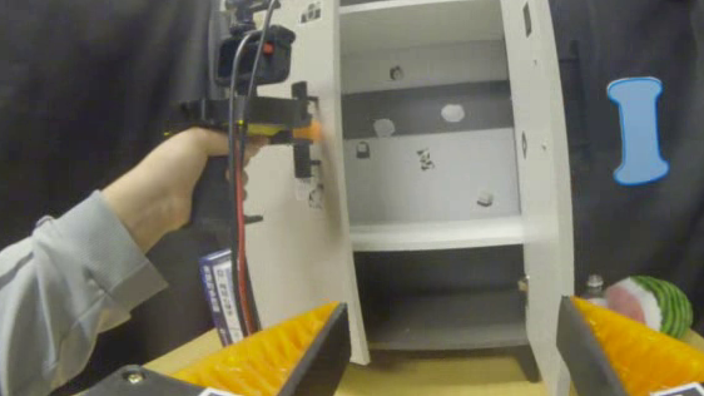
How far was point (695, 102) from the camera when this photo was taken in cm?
69.0

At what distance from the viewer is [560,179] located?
338mm

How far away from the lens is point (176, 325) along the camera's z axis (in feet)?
3.246

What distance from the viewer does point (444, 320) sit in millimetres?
736

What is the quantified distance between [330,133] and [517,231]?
34.7 centimetres

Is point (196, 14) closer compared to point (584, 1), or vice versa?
point (584, 1)

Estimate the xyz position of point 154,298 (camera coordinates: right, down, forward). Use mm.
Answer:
(-533, 312, 947)

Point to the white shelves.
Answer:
[437,229]

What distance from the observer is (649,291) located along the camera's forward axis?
0.649m

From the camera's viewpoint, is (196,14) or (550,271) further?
(196,14)

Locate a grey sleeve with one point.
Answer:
[23, 301]

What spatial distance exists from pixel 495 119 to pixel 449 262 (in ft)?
1.272

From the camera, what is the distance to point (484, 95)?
820 millimetres

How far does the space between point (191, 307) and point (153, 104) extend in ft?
2.014

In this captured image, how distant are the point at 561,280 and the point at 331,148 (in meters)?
0.325

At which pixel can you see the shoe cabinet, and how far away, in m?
(425, 118), 0.873 m

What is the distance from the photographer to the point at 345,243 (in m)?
0.523

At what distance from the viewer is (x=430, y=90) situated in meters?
0.857

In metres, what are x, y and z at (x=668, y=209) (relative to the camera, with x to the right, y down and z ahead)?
(0.775, 0.066, 0.779)

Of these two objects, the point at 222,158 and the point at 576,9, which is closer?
the point at 222,158
